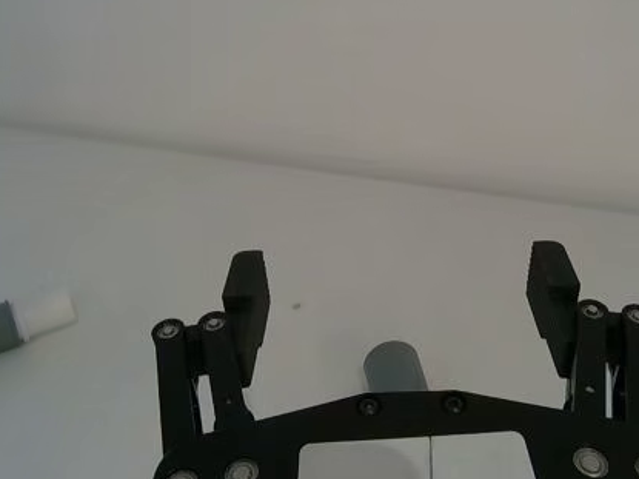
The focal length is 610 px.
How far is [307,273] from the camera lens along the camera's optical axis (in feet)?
1.203

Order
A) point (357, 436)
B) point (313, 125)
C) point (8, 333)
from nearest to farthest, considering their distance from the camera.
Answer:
1. point (357, 436)
2. point (8, 333)
3. point (313, 125)

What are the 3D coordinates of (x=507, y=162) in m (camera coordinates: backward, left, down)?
(-0.411, -0.131, -0.054)

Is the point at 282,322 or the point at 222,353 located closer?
the point at 222,353

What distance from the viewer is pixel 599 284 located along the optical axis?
333mm

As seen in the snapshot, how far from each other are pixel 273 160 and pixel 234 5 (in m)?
0.119

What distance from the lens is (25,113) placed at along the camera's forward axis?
0.529 meters

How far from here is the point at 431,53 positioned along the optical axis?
38.2cm

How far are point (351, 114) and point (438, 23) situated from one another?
0.301 ft

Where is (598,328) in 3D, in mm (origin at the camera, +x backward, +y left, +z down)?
(-137, -65, 21)

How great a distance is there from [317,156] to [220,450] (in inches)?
13.99

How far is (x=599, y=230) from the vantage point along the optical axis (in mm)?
376

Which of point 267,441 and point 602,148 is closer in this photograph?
point 267,441

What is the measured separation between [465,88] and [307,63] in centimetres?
11.1

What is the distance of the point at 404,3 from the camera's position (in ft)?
1.208

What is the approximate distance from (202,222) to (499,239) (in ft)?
0.639

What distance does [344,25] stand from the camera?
390 mm

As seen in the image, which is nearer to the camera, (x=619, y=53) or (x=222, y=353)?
(x=222, y=353)

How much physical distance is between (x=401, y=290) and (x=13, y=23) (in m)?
0.367

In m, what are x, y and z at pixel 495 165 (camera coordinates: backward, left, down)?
(-0.415, -0.124, -0.052)

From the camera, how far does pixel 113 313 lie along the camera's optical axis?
1.141 feet

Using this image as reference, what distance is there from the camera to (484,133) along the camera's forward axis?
0.404 meters

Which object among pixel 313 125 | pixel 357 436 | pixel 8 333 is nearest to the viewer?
pixel 357 436
